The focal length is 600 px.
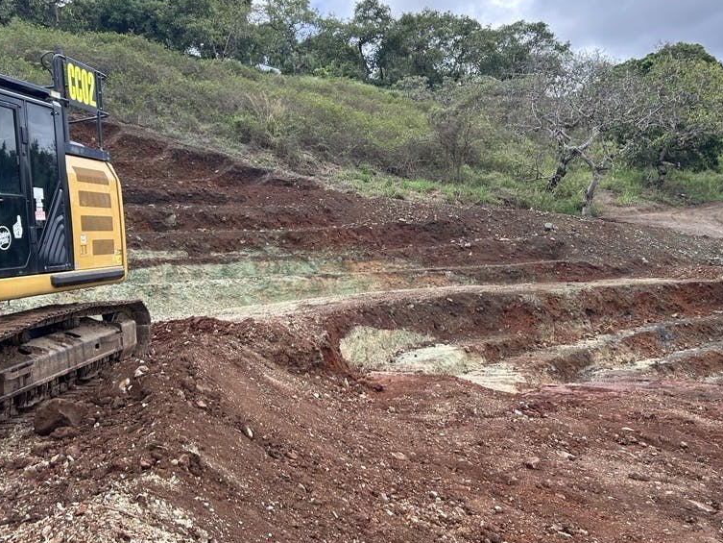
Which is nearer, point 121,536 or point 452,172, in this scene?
point 121,536

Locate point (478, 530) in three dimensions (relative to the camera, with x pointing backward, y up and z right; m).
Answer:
(-4.21, -1.78, 0.81)

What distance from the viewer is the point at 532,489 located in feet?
16.4

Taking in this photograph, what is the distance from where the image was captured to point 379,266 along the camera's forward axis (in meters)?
14.6

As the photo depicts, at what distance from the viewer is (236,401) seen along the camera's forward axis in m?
4.94

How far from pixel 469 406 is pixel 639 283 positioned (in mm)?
8794

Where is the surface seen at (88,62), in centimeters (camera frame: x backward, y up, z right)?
(-1980, 694, -907)

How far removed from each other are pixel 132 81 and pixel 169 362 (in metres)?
17.7

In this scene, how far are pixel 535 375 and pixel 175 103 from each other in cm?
1583

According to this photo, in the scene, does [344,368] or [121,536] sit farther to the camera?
[344,368]

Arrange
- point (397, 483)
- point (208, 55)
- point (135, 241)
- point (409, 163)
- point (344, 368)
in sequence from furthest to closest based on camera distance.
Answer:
point (208, 55) → point (409, 163) → point (135, 241) → point (344, 368) → point (397, 483)

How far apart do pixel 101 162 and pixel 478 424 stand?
4.92m

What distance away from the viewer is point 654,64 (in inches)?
1193

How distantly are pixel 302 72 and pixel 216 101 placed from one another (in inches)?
760

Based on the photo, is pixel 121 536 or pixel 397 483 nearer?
pixel 121 536

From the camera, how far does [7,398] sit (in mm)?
4562

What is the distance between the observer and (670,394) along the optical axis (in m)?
8.34

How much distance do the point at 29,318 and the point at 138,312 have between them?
1.90 metres

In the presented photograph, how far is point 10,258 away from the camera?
485cm

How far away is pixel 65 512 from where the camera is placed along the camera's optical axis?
313 centimetres

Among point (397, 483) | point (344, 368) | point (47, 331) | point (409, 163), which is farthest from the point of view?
point (409, 163)

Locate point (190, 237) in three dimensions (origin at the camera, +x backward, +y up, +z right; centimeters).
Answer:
(-1328, 75, -378)

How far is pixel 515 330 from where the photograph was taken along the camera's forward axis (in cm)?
1165
